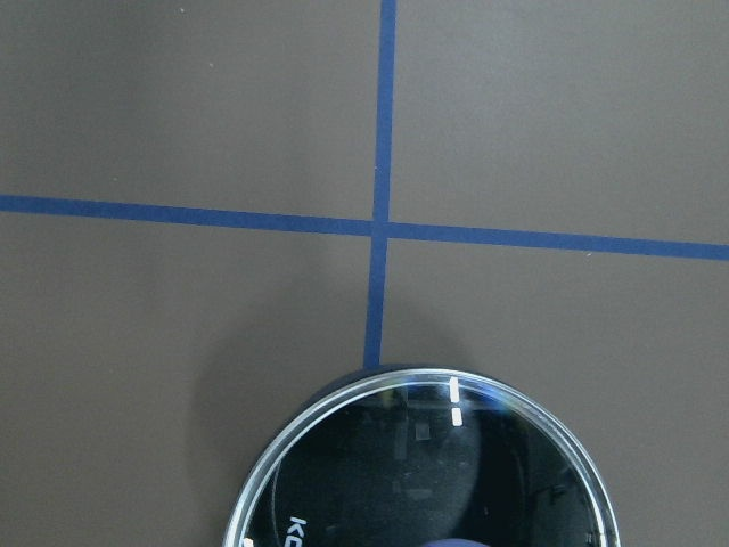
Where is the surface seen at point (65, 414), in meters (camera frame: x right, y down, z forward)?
(-0.175, 0.081, 0.309)

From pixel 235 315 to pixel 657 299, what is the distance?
0.879 feet

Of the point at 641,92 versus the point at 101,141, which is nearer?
the point at 101,141

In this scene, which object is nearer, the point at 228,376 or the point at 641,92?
the point at 228,376

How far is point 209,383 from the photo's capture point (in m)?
0.32

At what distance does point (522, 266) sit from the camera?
335mm

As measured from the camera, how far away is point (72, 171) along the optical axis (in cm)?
32.0

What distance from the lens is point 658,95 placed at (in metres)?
0.35

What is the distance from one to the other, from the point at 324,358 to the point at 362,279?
0.176 feet

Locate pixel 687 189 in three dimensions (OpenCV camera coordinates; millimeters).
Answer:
(212, -57, 346)

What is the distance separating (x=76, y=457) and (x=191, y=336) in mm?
95

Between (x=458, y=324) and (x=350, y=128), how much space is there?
0.462 feet

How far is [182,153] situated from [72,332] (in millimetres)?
126

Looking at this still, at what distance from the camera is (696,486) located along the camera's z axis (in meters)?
0.33

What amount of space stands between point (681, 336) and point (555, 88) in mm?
180

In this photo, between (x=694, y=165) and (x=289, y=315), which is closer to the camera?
(x=289, y=315)

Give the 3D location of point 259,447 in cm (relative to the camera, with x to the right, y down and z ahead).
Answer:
(-6.3, 10.3, 31.6)

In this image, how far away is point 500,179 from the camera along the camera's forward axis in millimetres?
339

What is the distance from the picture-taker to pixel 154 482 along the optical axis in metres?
0.31

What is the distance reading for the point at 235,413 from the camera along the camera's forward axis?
0.32 m

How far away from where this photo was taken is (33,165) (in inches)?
12.55
